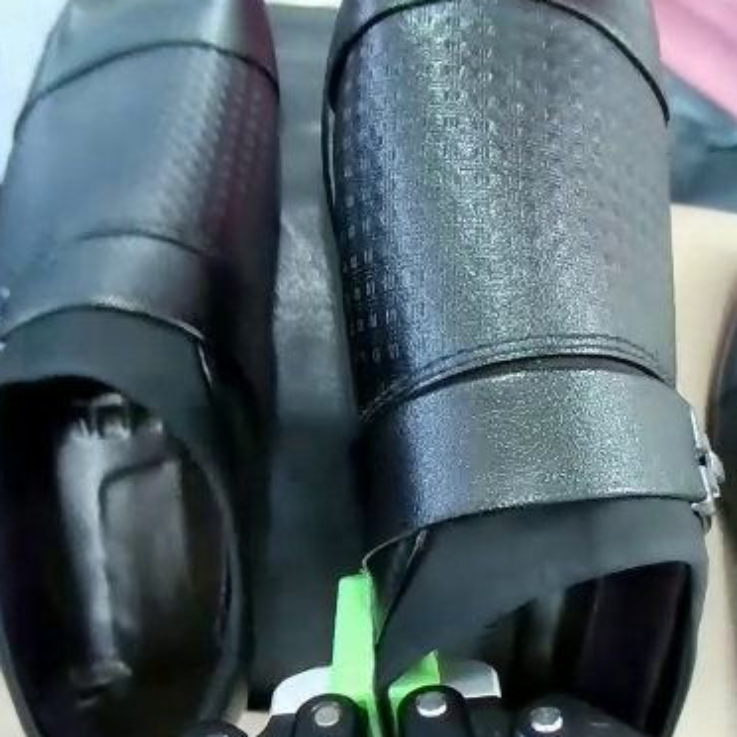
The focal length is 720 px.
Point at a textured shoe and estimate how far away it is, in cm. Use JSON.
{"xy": [535, 456], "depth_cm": 9.9}
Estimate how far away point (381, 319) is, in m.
0.116
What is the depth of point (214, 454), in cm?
14.3
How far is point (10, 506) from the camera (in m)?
0.160
